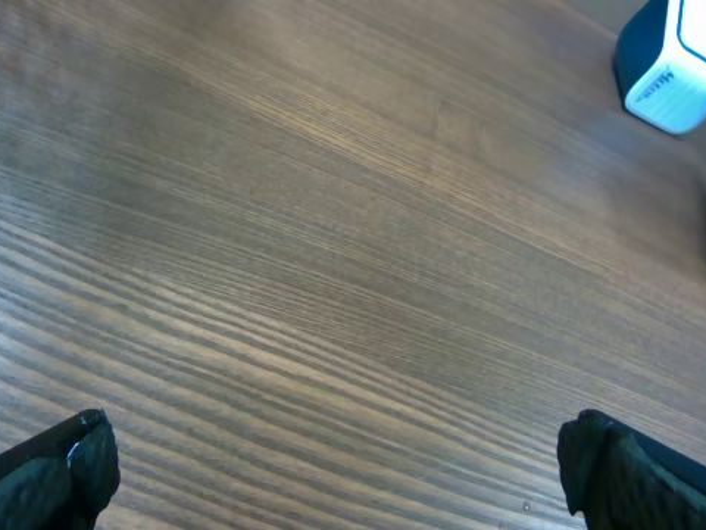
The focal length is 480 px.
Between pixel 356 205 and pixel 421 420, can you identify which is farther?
pixel 356 205

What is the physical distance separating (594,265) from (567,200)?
0.184 ft

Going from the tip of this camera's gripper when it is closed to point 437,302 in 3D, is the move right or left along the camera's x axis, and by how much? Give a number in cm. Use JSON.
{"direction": "right", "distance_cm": 5.0}

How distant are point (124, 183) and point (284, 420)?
136 mm

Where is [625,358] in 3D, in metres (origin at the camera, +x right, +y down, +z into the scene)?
(0.177, 0.061, 0.310)

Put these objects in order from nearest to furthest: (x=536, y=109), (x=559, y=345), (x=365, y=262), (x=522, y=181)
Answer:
1. (x=365, y=262)
2. (x=559, y=345)
3. (x=522, y=181)
4. (x=536, y=109)

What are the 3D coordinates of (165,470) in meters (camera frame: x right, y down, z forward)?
(-0.072, 0.078, 0.180)

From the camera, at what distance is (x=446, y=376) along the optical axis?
0.818 ft

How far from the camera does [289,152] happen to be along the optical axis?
0.916ft

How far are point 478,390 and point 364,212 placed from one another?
0.385ft

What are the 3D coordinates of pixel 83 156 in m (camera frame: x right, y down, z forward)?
(-0.130, -0.052, 0.226)

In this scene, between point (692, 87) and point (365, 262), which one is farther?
point (692, 87)

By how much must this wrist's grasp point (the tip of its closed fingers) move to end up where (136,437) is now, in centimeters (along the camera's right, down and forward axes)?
(-8.1, 3.2, 8.6)

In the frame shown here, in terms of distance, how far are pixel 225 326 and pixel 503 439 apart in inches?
5.95

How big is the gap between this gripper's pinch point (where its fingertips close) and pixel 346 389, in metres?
0.131

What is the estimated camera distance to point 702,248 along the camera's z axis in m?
0.415

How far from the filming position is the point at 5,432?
0.166m

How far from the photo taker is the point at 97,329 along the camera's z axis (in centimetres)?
19.3

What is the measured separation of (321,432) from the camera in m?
0.210

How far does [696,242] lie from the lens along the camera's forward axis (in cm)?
41.6

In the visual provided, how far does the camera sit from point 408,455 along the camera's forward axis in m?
0.221

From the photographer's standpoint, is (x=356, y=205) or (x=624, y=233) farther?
(x=624, y=233)

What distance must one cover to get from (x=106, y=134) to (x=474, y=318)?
0.720ft

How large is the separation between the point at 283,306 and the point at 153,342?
0.061 m

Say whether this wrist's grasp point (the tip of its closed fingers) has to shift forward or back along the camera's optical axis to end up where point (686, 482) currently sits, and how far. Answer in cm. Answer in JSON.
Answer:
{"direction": "back", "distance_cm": 3.0}

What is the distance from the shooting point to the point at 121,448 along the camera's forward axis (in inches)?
6.98

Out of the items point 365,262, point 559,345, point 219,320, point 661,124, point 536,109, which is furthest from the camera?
point 661,124
